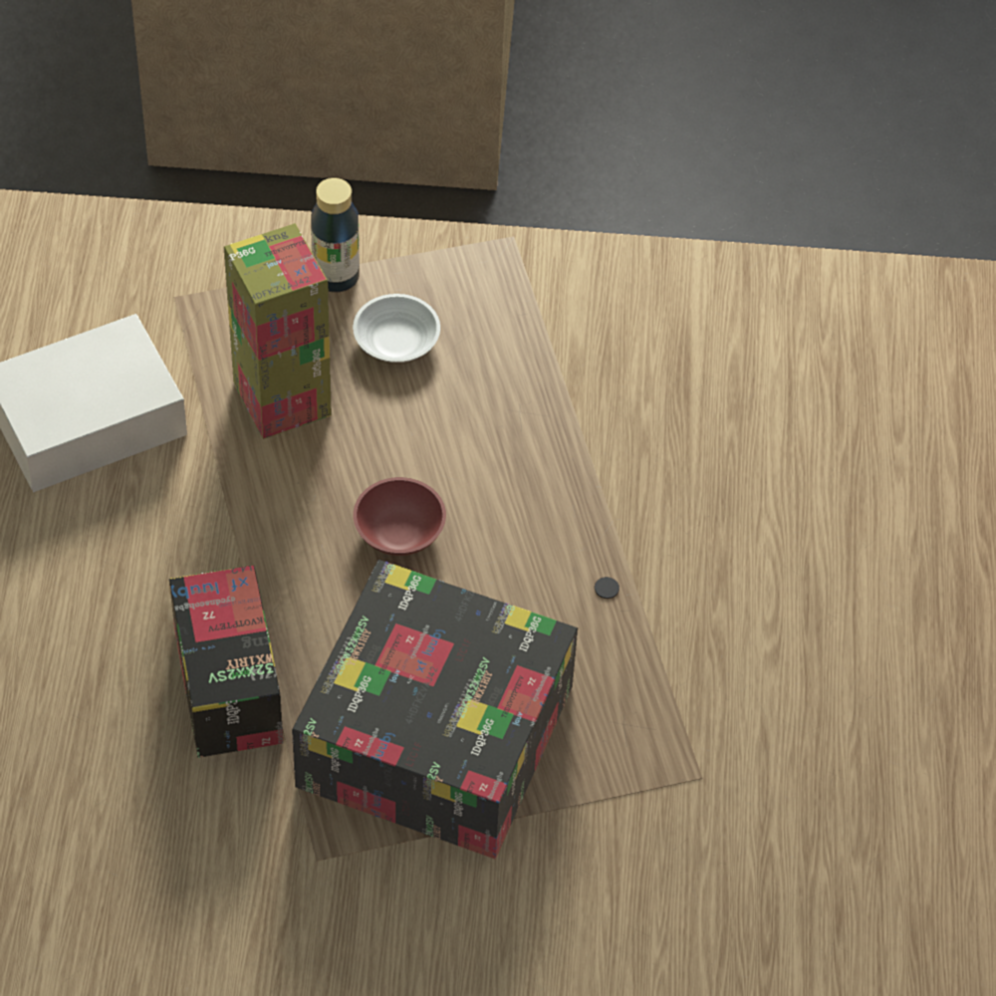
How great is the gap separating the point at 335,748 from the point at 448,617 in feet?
0.48

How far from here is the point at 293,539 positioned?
2397mm

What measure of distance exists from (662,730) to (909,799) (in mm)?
204

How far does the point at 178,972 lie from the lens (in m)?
2.16

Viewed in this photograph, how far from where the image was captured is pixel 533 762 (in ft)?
7.38

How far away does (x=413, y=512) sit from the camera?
94.94 inches

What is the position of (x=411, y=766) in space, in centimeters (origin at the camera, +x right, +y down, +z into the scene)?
(-6.6, 20.5, 216.7)

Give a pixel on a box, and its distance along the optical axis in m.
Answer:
(279, 330), 2.351 m

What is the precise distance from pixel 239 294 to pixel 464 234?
32.1 centimetres

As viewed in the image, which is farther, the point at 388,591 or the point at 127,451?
the point at 127,451

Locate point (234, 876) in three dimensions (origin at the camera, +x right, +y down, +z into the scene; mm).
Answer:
(-205, 294, 2209)

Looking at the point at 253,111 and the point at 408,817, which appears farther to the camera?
the point at 253,111

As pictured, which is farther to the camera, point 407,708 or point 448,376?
point 448,376

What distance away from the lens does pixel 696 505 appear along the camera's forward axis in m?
2.43

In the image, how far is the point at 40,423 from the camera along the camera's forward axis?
2.40 meters

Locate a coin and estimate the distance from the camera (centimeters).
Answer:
[607,588], 237.5 centimeters

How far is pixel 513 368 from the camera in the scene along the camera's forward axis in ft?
8.24

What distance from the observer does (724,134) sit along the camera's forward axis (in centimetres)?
378.3

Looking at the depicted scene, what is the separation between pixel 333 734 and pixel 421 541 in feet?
0.87
